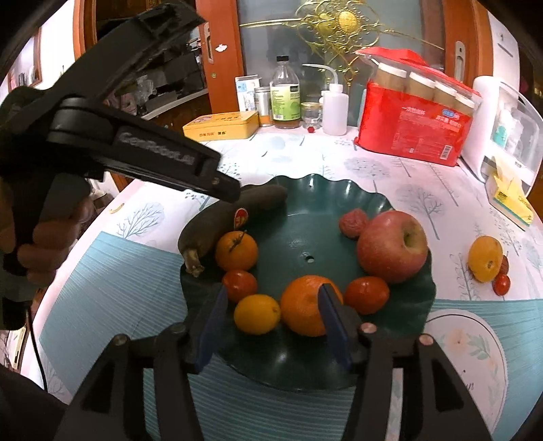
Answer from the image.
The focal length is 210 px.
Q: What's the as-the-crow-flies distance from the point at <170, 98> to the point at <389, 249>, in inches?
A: 68.6 in
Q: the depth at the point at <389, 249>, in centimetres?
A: 14.0 cm
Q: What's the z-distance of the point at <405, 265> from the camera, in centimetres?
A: 13.6 cm
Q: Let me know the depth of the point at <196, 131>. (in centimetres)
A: 45.6 cm
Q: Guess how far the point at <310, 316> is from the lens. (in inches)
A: 5.0 in
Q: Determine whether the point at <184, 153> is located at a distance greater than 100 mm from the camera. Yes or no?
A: No
